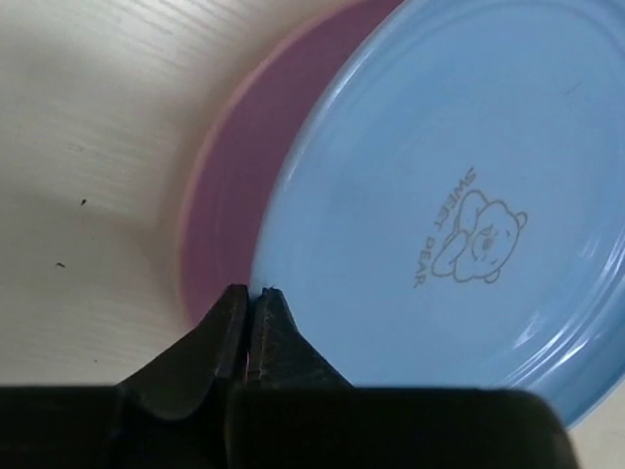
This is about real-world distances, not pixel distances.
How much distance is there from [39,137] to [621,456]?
0.47 m

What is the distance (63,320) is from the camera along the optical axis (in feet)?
0.66

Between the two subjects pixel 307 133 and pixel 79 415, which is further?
pixel 307 133

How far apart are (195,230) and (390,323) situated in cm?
8.2

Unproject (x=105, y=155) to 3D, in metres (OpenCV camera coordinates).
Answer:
(-0.074, -0.029, 0.185)

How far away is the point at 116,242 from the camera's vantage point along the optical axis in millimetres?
198

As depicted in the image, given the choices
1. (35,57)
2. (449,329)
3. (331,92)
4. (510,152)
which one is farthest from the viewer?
(449,329)

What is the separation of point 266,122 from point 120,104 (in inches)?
2.10

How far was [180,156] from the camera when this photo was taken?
19.6 cm

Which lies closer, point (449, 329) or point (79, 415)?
point (79, 415)

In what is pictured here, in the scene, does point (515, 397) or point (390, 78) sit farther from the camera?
point (390, 78)

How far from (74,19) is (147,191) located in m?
0.06

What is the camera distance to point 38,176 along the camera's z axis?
178mm

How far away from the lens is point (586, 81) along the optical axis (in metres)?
0.18

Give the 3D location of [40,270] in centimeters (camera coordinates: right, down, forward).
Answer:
(-10.2, 1.4, 19.1)

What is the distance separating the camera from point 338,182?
0.518ft

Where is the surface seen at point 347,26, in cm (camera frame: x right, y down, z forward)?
(1.3, -7.8, 19.9)

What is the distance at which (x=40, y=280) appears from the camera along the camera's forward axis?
192 millimetres

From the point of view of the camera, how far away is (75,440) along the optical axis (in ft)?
0.10

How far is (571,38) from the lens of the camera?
0.17m

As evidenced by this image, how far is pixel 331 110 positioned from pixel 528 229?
0.10m

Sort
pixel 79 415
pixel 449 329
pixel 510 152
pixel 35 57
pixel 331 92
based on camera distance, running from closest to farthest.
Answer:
pixel 79 415
pixel 331 92
pixel 35 57
pixel 510 152
pixel 449 329
